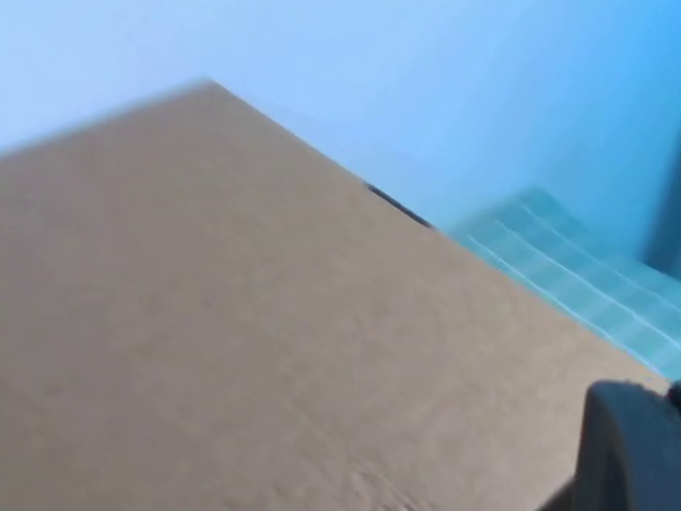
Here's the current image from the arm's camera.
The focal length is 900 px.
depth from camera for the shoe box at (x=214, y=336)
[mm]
Close to 462 mm.

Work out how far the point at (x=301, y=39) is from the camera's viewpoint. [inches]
The point at (x=301, y=39) sits about 26.8 in away.

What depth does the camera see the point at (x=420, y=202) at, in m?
About 0.916 m from the camera.

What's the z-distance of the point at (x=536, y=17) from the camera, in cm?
I'd estimate 87.9 cm.

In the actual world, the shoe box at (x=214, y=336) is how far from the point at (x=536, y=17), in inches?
~22.0 in

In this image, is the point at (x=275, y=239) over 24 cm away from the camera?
Yes.

